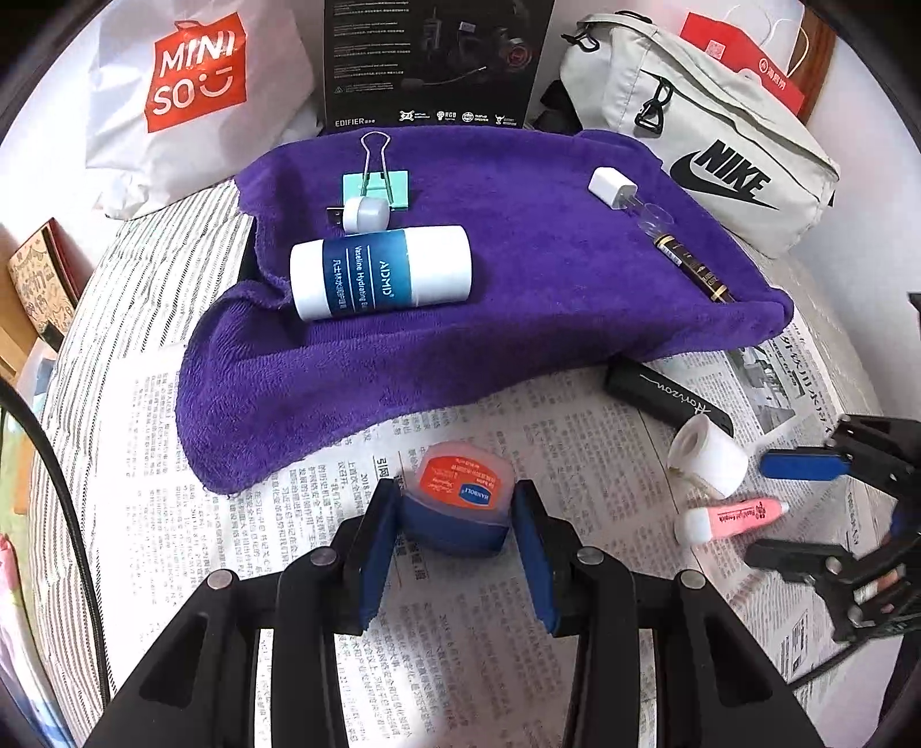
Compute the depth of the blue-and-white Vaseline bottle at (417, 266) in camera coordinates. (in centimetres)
13.5 cm
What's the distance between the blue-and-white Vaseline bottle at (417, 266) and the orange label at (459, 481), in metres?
0.085 m
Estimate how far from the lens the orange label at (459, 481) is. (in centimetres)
11.0 cm
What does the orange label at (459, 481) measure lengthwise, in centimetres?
2.4 cm
